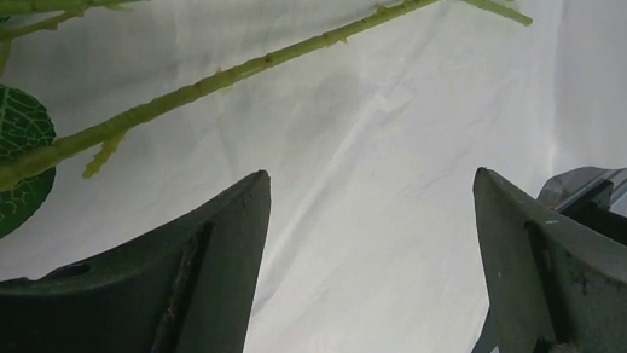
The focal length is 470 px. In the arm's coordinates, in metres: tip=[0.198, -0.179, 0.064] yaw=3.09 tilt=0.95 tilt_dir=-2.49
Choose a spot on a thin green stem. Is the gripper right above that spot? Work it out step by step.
Thin green stem: at (5, 175)
Spot straight below the gripper: (269, 141)
Offset right in the picture: about -0.084 m
Offset up in the picture: about 0.020 m (as if seen from straight overhead; perspective puts the point's pixel below the landing spot)
Picture right, in the arm's axes = (cos(yaw), sin(yaw)) = (cos(3.09), sin(3.09)) = (-0.999, 0.052)
Picture up, in the arm's axes = (-sin(yaw), cos(yaw)) = (-0.052, -0.999)
Move = offset right * picture right + offset up * picture up = -0.084 * (-0.999, 0.052) + 0.020 * (-0.052, -0.999) = (0.083, -0.024) m
Goal = tip + move = (0.198, -0.179) + (0.083, -0.024) = (0.281, -0.203) m
Length of the move = sqrt(0.083^2 + (-0.024)^2) = 0.086 m
Lined up (within 0.02 m)? 0.086 >= 0.02, so no
